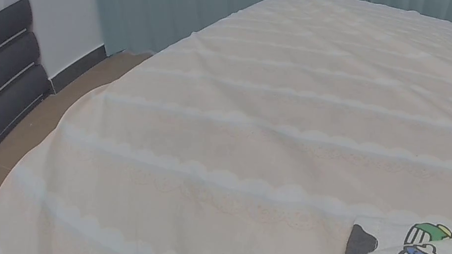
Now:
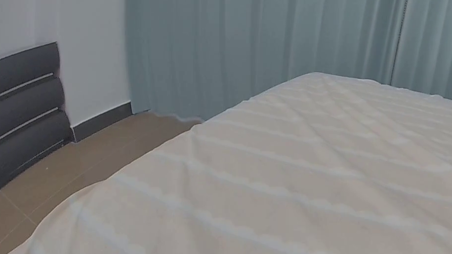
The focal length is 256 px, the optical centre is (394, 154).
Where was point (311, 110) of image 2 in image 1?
[299, 16]
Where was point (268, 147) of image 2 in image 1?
[268, 39]
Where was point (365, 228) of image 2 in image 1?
[360, 84]
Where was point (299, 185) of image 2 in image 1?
[302, 60]
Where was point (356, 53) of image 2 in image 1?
out of view
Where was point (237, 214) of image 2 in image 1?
[254, 77]
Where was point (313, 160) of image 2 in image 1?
[310, 46]
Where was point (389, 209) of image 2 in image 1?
[377, 75]
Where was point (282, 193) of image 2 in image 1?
[289, 65]
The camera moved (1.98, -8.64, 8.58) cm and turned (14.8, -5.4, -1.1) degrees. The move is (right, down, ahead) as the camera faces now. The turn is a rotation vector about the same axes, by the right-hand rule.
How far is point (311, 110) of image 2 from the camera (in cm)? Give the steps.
Match in image 1: (299, 16)
Lens distortion: too large to triangulate
Depth by eye: about 58.3 cm
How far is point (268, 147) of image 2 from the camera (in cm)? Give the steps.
Match in image 1: (268, 39)
Lens distortion: too large to triangulate
Depth by eye: about 39.2 cm
